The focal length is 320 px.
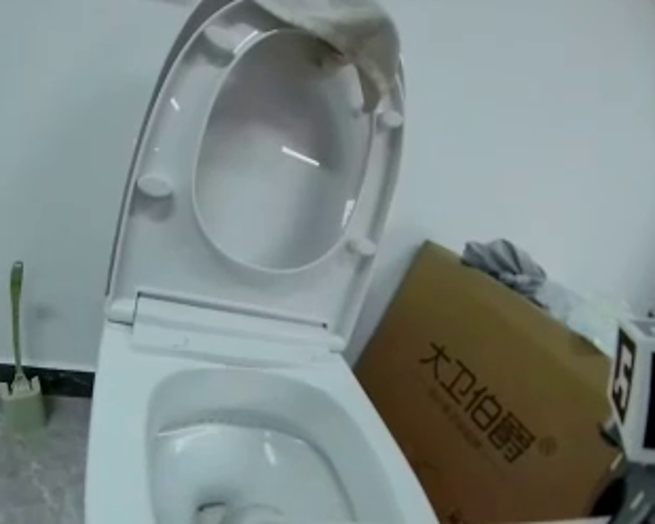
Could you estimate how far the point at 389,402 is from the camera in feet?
2.74

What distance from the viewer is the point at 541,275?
0.69 metres

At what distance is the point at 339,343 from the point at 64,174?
2.033ft

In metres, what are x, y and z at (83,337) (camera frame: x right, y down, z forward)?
(-0.584, 0.146, 0.618)

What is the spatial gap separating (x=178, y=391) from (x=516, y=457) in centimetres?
63.0

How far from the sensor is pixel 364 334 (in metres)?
0.98

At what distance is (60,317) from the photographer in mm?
583

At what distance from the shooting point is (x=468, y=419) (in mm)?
633

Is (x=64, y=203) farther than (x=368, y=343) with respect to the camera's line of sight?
No

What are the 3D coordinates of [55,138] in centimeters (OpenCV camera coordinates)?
(-49.1, -27.9, 49.8)

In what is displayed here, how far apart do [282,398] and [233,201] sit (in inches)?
11.63

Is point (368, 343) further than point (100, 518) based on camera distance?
Yes

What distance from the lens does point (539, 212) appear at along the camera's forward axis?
3.487ft

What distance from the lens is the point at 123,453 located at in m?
0.20

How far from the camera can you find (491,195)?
3.151ft

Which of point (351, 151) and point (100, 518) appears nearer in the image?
point (100, 518)

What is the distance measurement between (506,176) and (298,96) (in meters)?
0.73
